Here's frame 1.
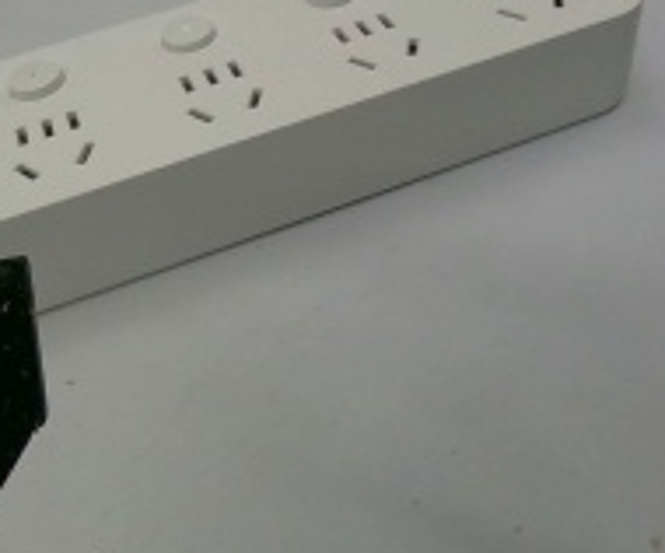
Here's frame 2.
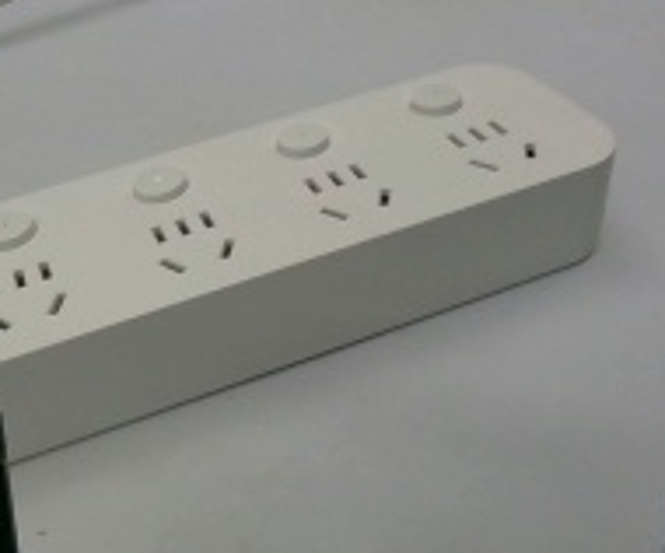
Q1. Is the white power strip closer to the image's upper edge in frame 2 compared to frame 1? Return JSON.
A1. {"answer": "no"}

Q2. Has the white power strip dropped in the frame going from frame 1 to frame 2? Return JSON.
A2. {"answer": "yes"}

